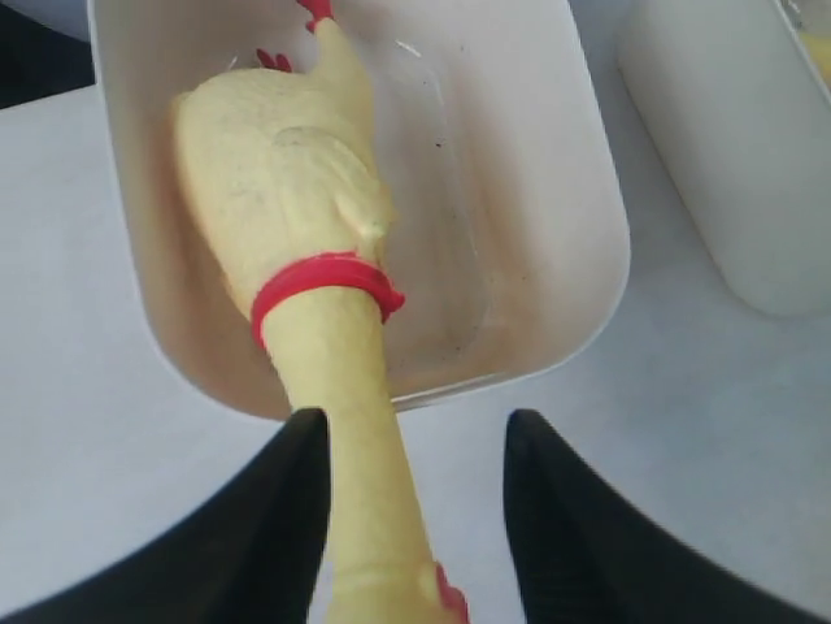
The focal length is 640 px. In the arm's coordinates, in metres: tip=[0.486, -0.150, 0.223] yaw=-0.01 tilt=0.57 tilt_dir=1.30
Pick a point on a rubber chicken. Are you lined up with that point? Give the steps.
Rubber chicken: pixel (287, 195)
Going straight down, the gripper lands at: (382, 436)
Gap right in the image ~ -0.031 m
Gap up in the image ~ 0.082 m
Image right, in the arm's axes = (cos(yaw), sin(yaw)) = (cos(-0.01), sin(-0.01)) = (1.000, -0.010)
Image up, in the arm's axes = (-sin(yaw), cos(yaw)) = (0.010, 1.000)
Move = gap right * image right + gap up * image up = -0.031 * (1.000, -0.010) + 0.082 * (0.010, 1.000) = (-0.030, 0.082) m
Goal = tip + move = (0.486, -0.150) + (-0.030, 0.082) = (0.456, -0.068) m
Length of the move = sqrt((-0.030)**2 + 0.082**2) = 0.087 m
Lined up (within 0.02 m)? 0.087 >= 0.02, so no
